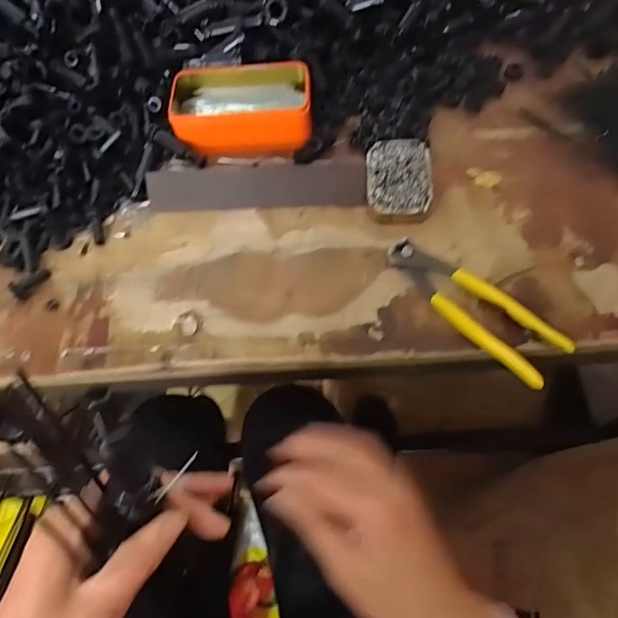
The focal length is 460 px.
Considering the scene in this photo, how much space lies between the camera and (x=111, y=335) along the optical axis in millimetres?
407

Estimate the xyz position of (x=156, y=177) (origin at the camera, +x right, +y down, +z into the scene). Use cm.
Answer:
(-15.4, -13.2, 46.0)

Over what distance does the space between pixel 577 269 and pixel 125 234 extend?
16.67 inches

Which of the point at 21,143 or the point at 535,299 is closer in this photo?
the point at 535,299

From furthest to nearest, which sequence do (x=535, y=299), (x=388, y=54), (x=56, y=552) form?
(x=388, y=54), (x=535, y=299), (x=56, y=552)

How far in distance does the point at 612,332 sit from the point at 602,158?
7.28 inches

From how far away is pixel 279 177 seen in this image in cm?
48.3

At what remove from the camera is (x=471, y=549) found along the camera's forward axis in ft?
2.252

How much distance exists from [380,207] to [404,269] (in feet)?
0.206

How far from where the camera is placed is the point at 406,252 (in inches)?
16.11

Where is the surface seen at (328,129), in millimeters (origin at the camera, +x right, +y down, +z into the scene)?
(20, -189, 479)

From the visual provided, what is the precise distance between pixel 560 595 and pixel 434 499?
0.322m

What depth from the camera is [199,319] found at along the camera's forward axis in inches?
16.02

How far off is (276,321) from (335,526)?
0.179 m

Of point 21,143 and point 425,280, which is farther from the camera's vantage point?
point 21,143

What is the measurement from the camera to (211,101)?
1.654 feet

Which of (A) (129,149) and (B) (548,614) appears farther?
(B) (548,614)

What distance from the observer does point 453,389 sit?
3.449 ft

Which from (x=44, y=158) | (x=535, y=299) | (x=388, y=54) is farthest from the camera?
(x=388, y=54)

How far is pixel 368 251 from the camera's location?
0.427 metres

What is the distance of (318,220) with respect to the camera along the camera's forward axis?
1.468ft

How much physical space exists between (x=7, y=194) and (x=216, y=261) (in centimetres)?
22.6

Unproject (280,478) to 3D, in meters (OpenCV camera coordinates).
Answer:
(-0.019, 0.114, 0.308)
